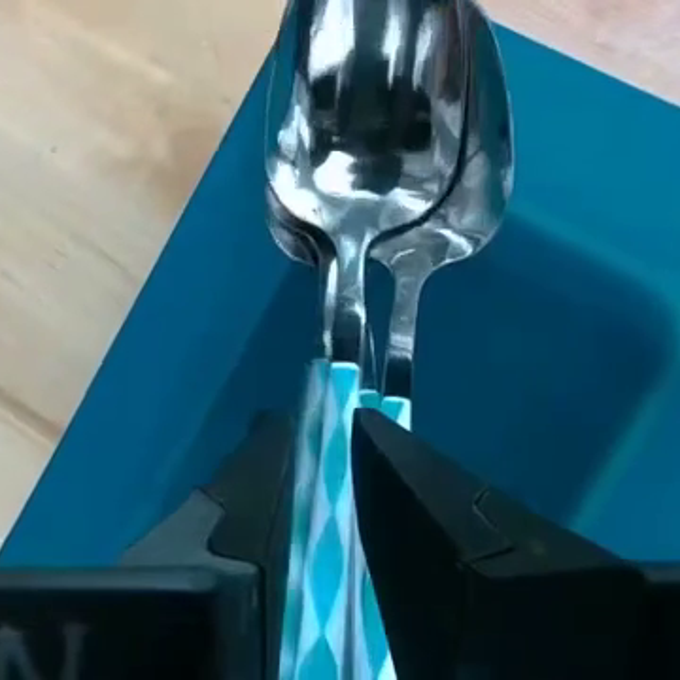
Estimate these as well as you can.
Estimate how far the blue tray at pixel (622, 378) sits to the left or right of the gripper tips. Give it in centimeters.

right by 8.4 centimeters

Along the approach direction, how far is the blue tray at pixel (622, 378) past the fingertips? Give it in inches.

2.2 inches

